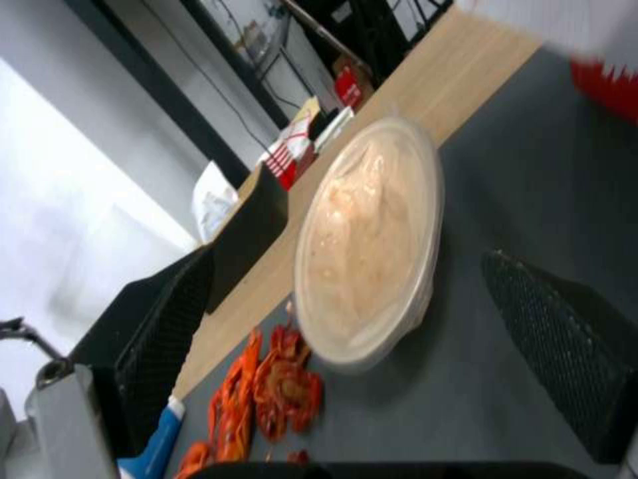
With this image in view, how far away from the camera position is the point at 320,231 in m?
0.363

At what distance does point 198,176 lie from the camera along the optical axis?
790mm

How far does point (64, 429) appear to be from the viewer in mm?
61

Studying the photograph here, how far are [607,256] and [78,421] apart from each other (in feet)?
0.984

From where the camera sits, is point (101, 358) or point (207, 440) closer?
point (101, 358)

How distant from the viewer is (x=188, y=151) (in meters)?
0.774

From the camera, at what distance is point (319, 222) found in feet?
1.208

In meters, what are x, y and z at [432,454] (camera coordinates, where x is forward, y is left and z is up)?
(0.223, -0.078, -0.114)

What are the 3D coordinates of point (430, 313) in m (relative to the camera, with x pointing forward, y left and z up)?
(0.300, -0.101, -0.052)

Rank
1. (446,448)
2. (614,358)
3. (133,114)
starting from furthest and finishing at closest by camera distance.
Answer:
(133,114), (446,448), (614,358)

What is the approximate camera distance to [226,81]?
0.964 meters

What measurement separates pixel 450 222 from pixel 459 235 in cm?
2.0

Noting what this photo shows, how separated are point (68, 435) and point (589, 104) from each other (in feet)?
1.348

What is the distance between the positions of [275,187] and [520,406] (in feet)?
1.674

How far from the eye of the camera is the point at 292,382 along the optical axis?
33.6 cm

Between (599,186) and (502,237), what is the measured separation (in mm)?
76

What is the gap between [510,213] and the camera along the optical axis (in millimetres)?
307

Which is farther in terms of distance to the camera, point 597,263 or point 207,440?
point 207,440

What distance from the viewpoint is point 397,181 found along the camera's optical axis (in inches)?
14.38

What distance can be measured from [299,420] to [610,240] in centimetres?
27.7

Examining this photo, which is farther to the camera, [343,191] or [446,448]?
[343,191]

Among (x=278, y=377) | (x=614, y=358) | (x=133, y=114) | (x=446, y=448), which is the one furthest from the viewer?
(x=133, y=114)

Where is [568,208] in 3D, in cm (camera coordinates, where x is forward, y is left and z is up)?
(26.9, -20.8, 1.9)
